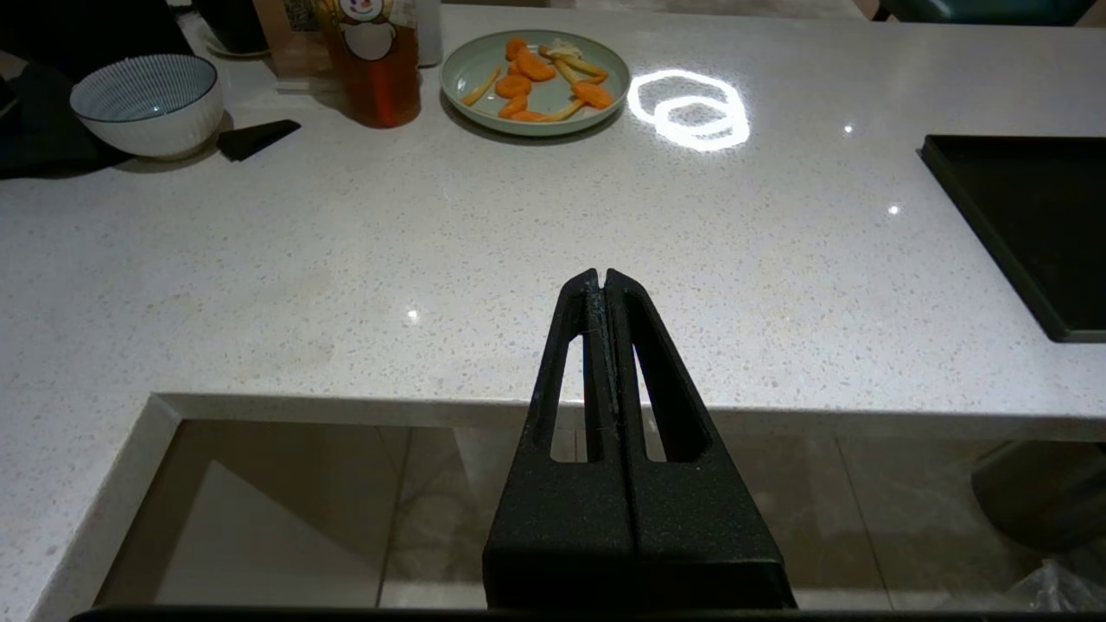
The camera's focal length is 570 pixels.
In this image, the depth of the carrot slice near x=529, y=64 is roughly 62.2 cm.
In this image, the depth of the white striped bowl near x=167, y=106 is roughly 51.9 cm.
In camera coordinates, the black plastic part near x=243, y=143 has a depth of 51.4 cm.
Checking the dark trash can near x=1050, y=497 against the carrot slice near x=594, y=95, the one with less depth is the carrot slice.
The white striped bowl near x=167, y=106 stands 5.8 cm high.
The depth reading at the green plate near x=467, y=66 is 61.4 cm.
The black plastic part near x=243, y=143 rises 1.7 cm from the countertop.
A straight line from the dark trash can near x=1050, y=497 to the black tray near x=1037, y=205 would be 89.0 cm long.
